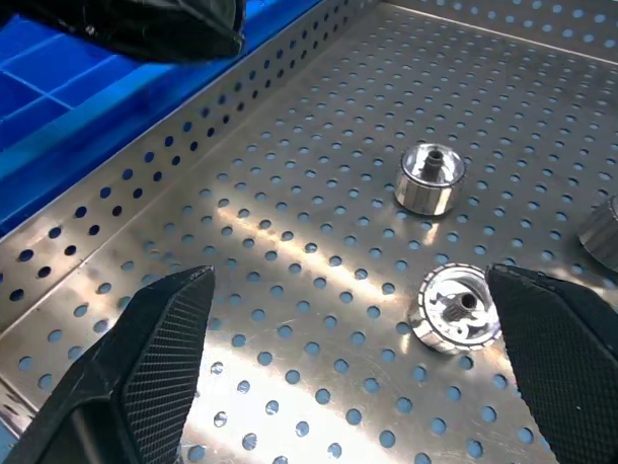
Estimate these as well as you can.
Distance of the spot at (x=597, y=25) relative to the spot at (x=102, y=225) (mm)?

462

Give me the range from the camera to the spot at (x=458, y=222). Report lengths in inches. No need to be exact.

11

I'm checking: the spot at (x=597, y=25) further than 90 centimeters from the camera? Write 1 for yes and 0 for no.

0

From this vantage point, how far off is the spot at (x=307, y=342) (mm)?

226

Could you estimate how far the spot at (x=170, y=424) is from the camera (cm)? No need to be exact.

7

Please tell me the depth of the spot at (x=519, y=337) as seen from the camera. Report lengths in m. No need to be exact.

0.09

